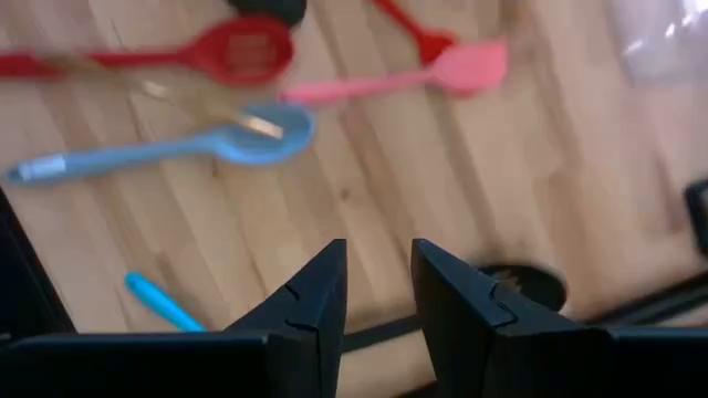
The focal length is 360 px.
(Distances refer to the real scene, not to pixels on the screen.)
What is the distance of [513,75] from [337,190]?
19.0 centimetres

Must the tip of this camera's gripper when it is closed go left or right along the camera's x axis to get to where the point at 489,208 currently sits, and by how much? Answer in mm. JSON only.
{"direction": "right", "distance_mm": 118}

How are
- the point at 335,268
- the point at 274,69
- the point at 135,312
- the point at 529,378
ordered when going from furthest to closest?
1. the point at 135,312
2. the point at 274,69
3. the point at 335,268
4. the point at 529,378

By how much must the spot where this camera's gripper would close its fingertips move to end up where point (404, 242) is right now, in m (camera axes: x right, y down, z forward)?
(0.038, 0.024, 0.228)

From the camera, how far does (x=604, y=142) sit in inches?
13.12

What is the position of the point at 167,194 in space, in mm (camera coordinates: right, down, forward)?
(-167, -2, 324)

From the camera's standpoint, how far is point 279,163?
0.324 metres

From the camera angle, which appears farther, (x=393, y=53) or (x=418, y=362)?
(x=418, y=362)

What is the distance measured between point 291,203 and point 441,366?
25.9 cm

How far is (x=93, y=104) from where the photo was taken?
0.313 metres

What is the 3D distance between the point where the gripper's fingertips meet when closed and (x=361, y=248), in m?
0.229

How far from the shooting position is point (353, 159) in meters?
0.327

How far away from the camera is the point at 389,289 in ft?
1.122

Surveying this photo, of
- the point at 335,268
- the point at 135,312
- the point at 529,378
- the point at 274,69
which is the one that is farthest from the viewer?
the point at 135,312

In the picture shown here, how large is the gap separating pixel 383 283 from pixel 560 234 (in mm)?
175

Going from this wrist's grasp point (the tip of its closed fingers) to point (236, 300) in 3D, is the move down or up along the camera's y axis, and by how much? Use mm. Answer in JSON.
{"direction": "down", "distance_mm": 79}

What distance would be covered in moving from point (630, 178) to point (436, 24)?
0.765 ft

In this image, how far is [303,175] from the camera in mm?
327

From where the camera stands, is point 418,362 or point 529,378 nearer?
point 529,378

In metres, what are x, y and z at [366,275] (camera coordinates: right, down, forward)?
(0.014, 0.075, 0.340)

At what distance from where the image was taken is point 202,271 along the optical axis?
0.334m

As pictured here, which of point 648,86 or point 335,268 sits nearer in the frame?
point 335,268

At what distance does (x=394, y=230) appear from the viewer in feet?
1.101

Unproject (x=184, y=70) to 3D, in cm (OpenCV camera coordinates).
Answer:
(-14.6, -11.0, 31.2)

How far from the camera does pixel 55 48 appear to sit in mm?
305

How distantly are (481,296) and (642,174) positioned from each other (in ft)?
1.209

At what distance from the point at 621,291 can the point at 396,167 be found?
25.5 cm
